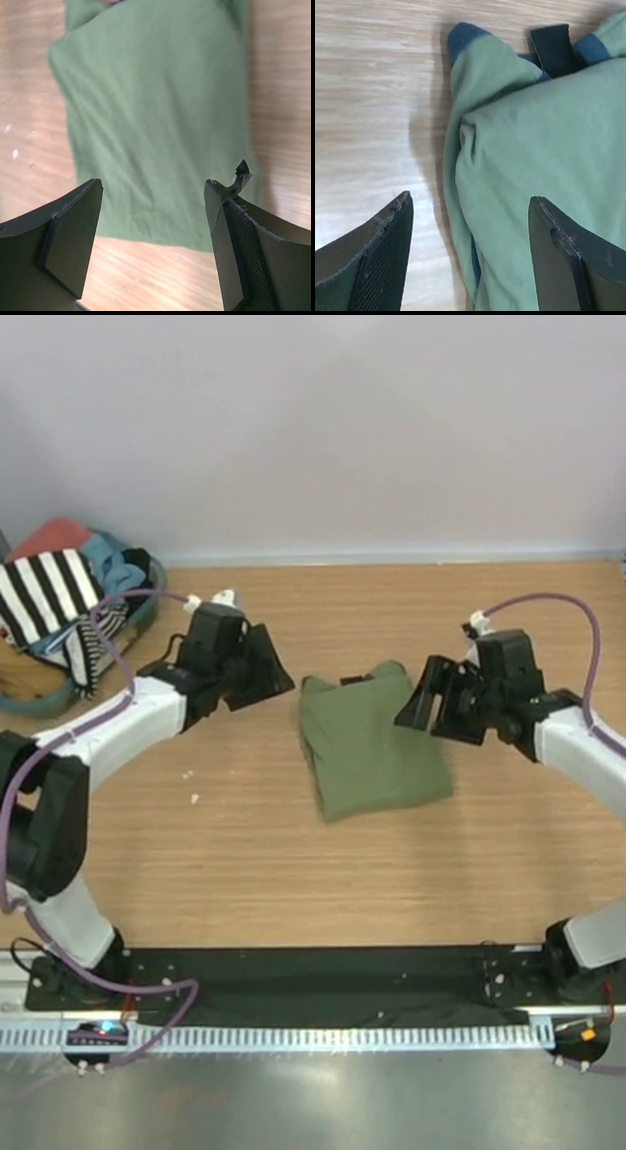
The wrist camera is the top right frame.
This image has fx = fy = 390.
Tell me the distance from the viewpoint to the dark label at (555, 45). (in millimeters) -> 273 millimeters.
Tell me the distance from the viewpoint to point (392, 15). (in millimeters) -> 223 millimeters.
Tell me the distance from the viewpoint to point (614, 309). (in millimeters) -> 60 millimeters.
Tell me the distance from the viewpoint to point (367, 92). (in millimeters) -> 223 millimeters.
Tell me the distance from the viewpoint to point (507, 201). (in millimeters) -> 236 millimeters.
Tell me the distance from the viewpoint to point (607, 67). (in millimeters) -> 263 millimeters.
